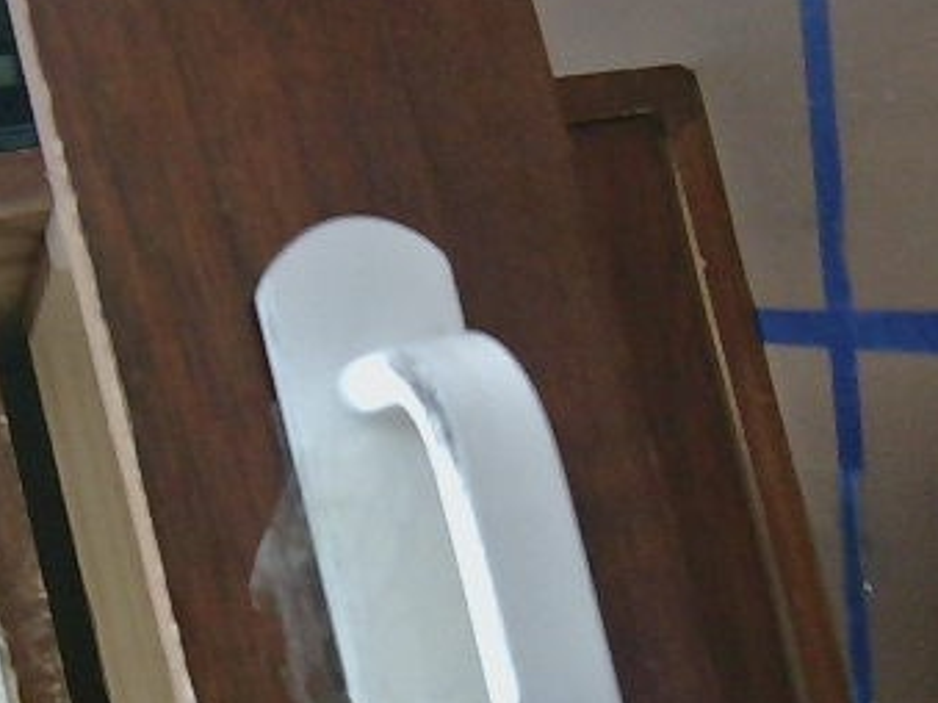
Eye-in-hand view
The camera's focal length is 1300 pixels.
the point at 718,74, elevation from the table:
0 cm
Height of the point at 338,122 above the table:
15 cm
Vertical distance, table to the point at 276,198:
16 cm
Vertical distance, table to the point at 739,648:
3 cm
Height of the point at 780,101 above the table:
0 cm
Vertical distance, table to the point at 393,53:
13 cm
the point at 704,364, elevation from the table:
2 cm
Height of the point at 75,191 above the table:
18 cm
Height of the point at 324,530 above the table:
16 cm
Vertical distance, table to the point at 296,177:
15 cm
